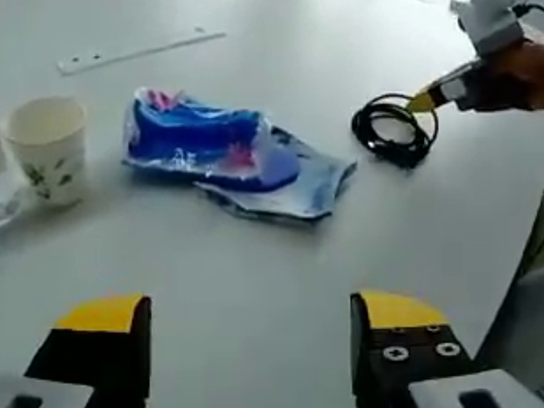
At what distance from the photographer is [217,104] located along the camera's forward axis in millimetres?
439

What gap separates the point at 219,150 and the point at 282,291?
14.2 cm

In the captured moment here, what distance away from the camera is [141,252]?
283 millimetres

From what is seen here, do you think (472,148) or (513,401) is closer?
(513,401)

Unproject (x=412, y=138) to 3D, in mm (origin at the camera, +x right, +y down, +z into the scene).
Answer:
(183, -80, 452)

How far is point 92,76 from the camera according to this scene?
441mm

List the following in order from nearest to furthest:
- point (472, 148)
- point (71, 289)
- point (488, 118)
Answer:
point (71, 289), point (472, 148), point (488, 118)

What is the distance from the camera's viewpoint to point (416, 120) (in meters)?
0.464

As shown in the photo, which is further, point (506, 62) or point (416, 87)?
point (416, 87)

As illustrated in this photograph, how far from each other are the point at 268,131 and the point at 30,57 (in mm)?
408

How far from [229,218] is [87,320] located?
231 mm

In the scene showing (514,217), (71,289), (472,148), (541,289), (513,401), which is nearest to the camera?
(513,401)

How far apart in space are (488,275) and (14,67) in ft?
2.164

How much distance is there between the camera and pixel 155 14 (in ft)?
2.028

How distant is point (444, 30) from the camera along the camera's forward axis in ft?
2.826

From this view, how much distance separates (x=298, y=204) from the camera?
1.084ft

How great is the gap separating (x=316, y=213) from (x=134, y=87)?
29.2 cm

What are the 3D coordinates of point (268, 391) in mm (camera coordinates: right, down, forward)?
(-1, 127, 228)

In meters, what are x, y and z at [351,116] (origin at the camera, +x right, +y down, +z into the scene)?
(0.104, -0.111, 0.466)

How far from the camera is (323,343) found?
258 mm

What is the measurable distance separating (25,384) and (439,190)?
1.356ft

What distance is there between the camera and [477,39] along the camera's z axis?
326 millimetres

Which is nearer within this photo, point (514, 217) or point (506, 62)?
point (506, 62)
